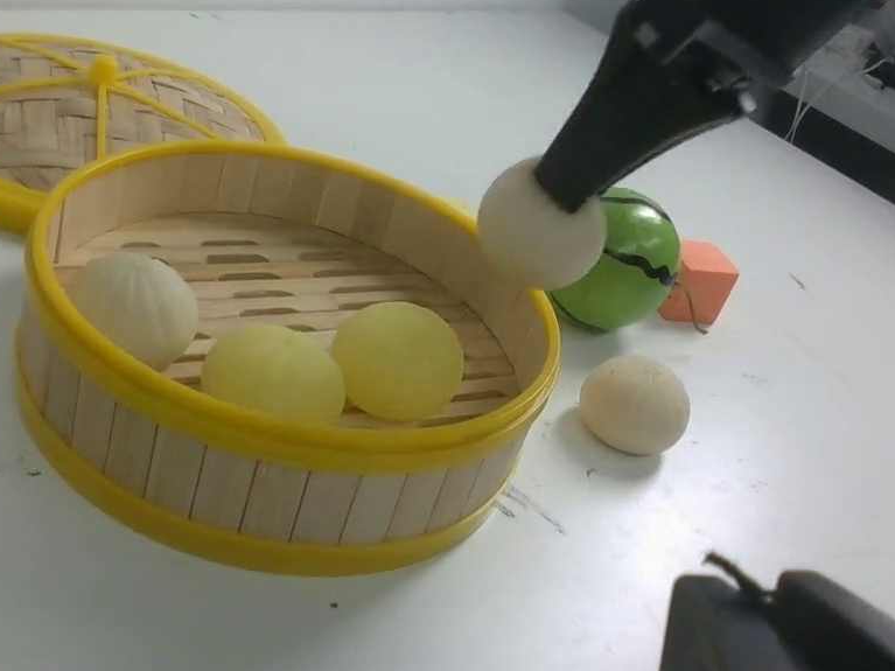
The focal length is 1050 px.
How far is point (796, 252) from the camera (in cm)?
75.7
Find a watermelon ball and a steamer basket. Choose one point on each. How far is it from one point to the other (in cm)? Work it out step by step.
Watermelon ball: at (621, 291), depth: about 54.8 cm
Steamer basket: at (299, 238), depth: about 52.9 cm
Gap in the image plane: about 16.8 cm
Depth gap = 54.8 - 52.9 = 1.9 cm
Straight-line distance = sqrt(gap in the image plane^2 + depth gap^2) = sqrt(16.8^2 + 1.9^2) = 16.9 cm
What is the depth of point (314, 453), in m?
0.35
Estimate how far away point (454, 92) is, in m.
0.84
